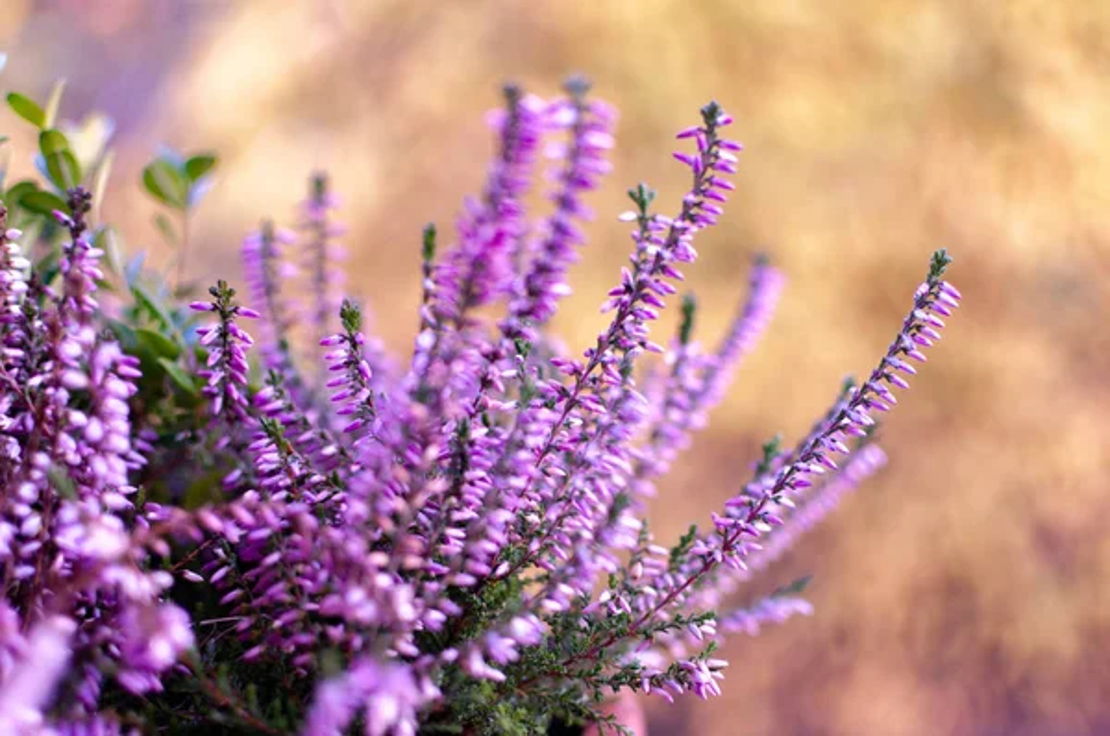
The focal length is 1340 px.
please estimate depth for the purple flower sprig @ (x=816, y=446)
Answer in centimetres.
31.2 cm
